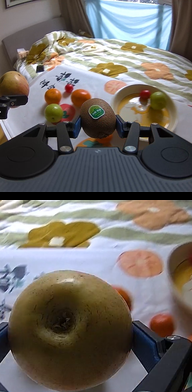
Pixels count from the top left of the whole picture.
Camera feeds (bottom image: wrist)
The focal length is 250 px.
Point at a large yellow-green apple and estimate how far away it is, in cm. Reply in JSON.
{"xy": [70, 330], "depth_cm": 11.0}
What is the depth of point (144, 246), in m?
0.762
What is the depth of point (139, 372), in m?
0.281
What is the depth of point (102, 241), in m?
0.786
